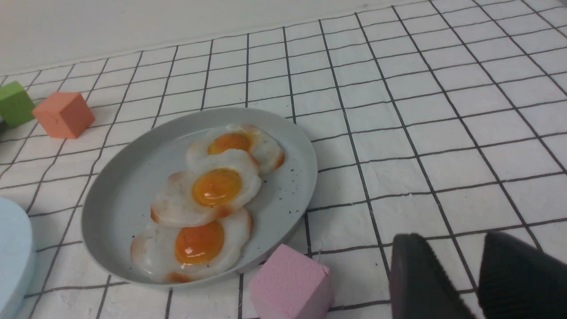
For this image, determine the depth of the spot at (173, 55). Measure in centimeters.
It's about 53.0 cm away.
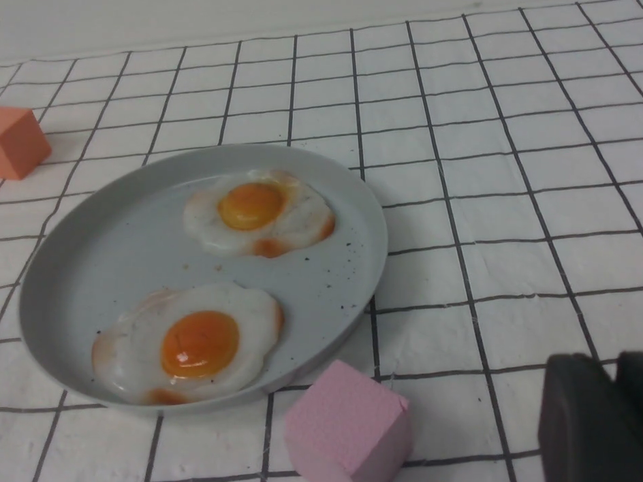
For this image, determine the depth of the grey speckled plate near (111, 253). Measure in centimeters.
It's about 35.8 cm away.
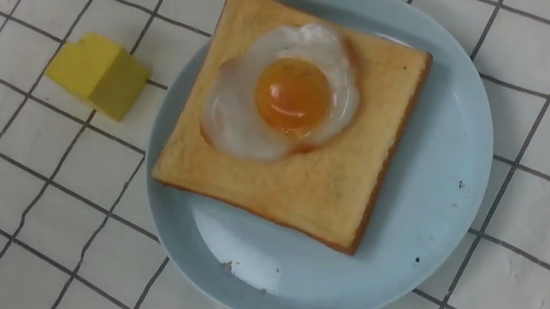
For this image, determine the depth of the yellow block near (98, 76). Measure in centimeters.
It's about 45.4 cm away.
